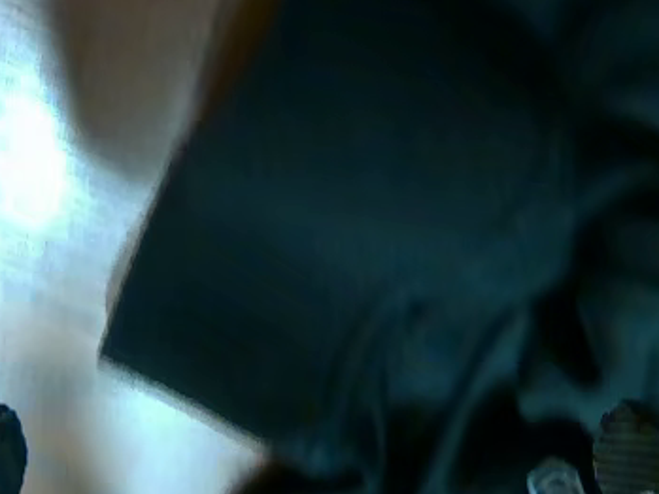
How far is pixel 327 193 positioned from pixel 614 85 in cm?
6.7

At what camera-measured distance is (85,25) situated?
113 millimetres

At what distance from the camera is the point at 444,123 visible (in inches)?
5.13

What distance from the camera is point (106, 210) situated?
0.442ft

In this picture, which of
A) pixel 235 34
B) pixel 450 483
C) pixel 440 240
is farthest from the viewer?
pixel 450 483

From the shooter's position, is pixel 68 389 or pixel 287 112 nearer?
pixel 287 112

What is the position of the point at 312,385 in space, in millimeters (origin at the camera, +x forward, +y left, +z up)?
(166, 5, -37)

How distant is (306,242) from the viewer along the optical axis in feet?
0.468

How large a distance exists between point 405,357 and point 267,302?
0.137 ft

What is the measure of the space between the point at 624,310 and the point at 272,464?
0.365ft

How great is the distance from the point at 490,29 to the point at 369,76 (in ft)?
0.086

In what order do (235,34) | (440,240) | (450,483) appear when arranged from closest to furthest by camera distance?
(235,34) < (440,240) < (450,483)

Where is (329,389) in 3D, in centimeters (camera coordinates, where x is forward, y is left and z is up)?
(16.7, 0.0, -3.8)

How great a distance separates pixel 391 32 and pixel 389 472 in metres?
0.123

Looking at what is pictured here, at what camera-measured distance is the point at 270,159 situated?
0.131 metres

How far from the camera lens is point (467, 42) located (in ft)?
0.405

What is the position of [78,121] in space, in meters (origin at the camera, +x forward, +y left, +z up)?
(0.123, 0.052, 0.026)

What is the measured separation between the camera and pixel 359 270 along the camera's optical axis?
14.9cm

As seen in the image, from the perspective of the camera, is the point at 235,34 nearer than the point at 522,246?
Yes

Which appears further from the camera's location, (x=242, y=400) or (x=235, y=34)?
(x=242, y=400)

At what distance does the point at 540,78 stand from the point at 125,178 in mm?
92

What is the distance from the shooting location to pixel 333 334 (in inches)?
6.25

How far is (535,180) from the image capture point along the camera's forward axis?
0.451ft
